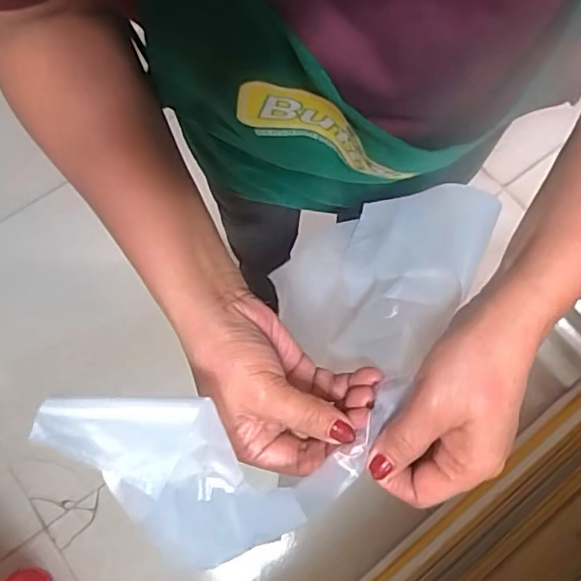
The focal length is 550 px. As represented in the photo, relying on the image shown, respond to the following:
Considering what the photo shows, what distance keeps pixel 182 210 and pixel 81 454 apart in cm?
14.4

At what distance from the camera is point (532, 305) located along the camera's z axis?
28.0 cm

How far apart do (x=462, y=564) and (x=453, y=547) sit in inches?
1.03

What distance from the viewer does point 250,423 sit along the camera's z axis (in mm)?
307

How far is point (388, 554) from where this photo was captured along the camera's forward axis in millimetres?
980

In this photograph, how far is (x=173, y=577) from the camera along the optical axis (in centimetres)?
102.6

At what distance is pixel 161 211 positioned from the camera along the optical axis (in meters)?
0.316

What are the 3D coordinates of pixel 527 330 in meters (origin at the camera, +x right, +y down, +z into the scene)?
(0.119, 0.020, 0.277)

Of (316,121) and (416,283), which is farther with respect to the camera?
(416,283)

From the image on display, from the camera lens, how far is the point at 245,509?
287 mm

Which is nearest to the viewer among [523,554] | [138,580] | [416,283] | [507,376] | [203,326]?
[507,376]

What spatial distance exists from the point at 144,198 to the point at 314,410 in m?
0.153

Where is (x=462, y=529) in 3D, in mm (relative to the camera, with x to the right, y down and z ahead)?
(284, 395, 915)

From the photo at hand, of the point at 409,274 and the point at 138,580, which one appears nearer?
the point at 409,274

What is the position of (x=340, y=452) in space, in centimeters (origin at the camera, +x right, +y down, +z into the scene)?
(2.7, 8.9, 30.3)

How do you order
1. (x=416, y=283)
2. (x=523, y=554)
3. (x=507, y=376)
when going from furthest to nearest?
(x=523, y=554) > (x=416, y=283) > (x=507, y=376)

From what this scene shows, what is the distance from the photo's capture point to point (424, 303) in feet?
1.092

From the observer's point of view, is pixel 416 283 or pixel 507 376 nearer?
pixel 507 376

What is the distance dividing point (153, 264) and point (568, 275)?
220 millimetres

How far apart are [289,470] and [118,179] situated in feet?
0.626

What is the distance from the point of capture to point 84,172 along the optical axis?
0.313 meters

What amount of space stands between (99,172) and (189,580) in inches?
37.09

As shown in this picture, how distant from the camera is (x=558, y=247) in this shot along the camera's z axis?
0.919 ft
